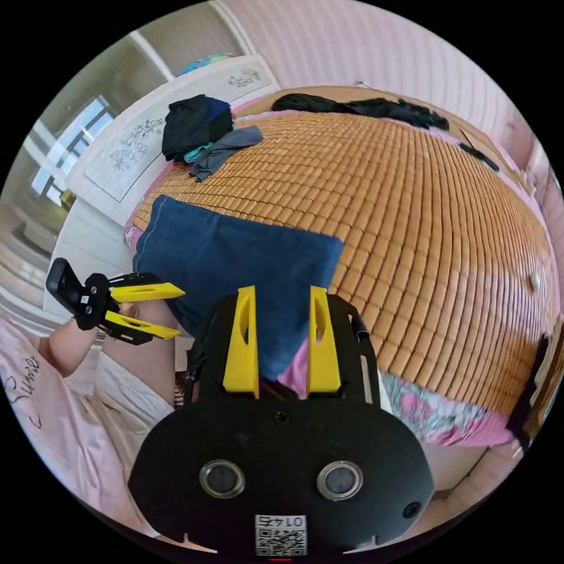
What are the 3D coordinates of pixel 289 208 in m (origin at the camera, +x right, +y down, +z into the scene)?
(0.017, -0.186, 0.360)

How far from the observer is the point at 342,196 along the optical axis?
1.090 feet

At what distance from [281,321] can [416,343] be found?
0.23 metres

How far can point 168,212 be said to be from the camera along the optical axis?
1.379 feet

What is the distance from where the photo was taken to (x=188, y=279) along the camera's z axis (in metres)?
0.35

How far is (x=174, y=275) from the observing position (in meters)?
0.36

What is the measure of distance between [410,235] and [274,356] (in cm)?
34.1

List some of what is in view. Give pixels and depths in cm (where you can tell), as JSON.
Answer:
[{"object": "white flowered bed board", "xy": [129, 158]}, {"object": "jeans", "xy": [235, 264], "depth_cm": 31.6}, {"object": "long black garment", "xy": [364, 108]}]

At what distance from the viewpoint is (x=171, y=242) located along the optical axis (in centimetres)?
40.0

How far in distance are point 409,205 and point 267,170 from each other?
0.41 metres

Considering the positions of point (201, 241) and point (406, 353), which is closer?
point (406, 353)

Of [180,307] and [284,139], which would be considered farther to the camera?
[284,139]

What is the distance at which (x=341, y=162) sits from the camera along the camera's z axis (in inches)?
14.53

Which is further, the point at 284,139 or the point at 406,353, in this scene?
the point at 284,139

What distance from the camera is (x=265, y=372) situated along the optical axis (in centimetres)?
24.1

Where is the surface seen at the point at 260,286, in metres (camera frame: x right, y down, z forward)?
(-0.038, -0.003, 0.283)

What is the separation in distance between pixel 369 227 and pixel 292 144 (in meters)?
0.45

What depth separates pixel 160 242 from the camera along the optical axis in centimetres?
41.4
